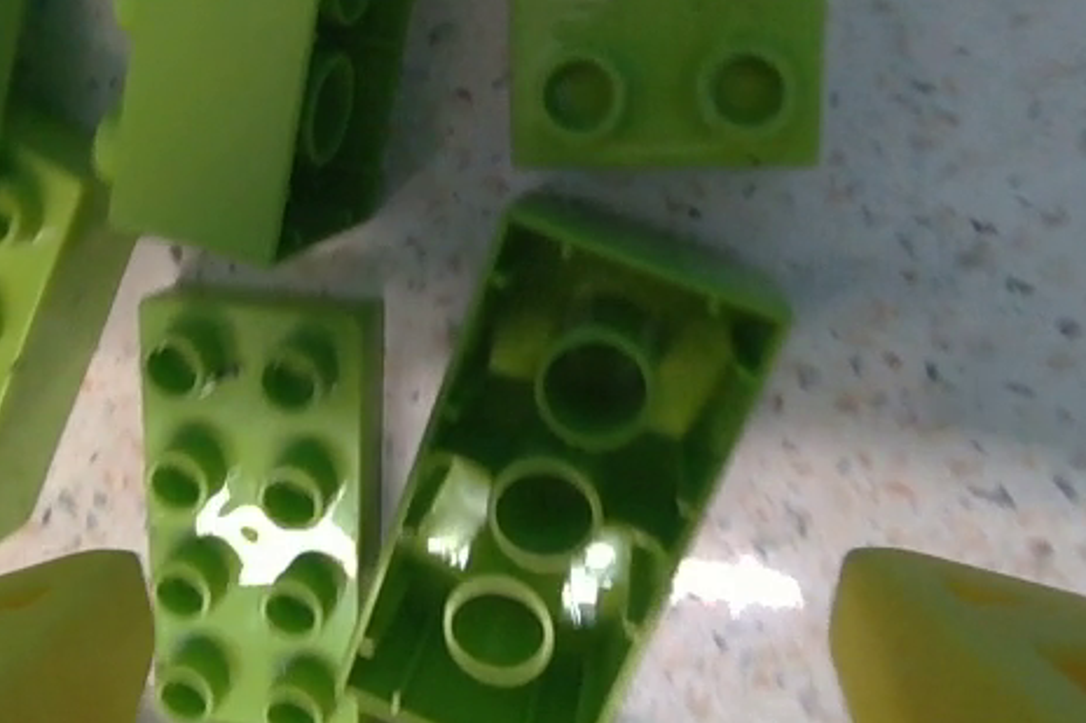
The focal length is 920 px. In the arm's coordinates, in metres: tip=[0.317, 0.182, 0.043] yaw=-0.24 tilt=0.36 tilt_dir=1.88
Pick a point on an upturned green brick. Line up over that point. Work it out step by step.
Upturned green brick: pixel (555, 586)
Spot straight below the gripper: (510, 540)
Gap right in the picture ≈ 0.005 m
Gap up in the picture ≈ -0.008 m
Picture right, in the arm's axes = (cos(yaw), sin(yaw)) = (cos(-0.24), sin(-0.24)) = (0.971, -0.238)
Picture up, in the arm's axes = (-sin(yaw), cos(yaw)) = (0.238, 0.971)
Move = gap right × picture right + gap up × picture up = 0.005 × (0.971, -0.238) + (-0.008) × (0.238, 0.971) = (0.003, -0.009) m
Target = tip + move = (0.317, 0.182) + (0.003, -0.009) = (0.320, 0.173) m
Distance to move = √(0.003² + (-0.009)²) = 0.009 m
Lined up already (within 0.02 m)? 0.009 < 0.02, so yes
